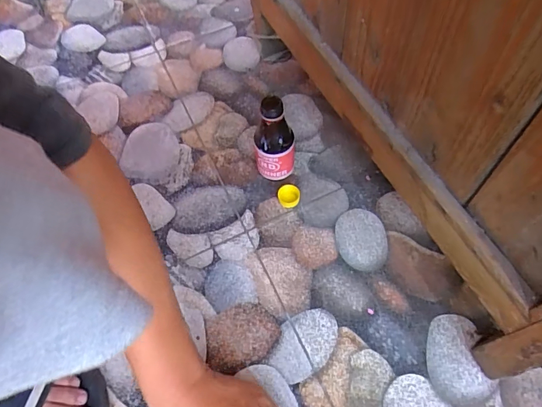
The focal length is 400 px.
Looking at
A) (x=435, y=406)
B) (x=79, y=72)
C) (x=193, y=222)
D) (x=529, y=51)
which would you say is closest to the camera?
(x=529, y=51)

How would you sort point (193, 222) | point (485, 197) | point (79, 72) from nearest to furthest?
point (485, 197), point (193, 222), point (79, 72)

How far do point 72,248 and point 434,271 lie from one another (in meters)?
0.440

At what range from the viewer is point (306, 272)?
0.507m

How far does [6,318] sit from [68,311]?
0.82 inches

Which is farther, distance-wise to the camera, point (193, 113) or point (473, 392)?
point (193, 113)

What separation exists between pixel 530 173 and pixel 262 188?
0.358 m

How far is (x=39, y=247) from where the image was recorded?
162 mm

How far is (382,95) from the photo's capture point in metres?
0.413

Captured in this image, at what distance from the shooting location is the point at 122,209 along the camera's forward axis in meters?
0.355

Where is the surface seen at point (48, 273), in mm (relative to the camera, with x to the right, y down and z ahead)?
(-88, 27, 162)

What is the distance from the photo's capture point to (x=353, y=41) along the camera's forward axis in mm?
420

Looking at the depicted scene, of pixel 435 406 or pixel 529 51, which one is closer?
pixel 529 51

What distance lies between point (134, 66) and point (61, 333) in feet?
2.211

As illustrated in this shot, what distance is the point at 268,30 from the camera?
649mm

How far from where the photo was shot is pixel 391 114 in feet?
1.350

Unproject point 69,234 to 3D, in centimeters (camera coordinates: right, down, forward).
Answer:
(-8.9, 1.3, 18.0)

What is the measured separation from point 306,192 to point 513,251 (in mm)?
291

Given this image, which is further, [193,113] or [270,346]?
[193,113]

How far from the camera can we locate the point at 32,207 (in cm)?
16.5

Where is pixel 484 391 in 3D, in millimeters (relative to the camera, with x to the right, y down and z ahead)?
(234, 206, 429)

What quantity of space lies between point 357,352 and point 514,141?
11.36 inches

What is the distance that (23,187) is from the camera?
0.540 feet
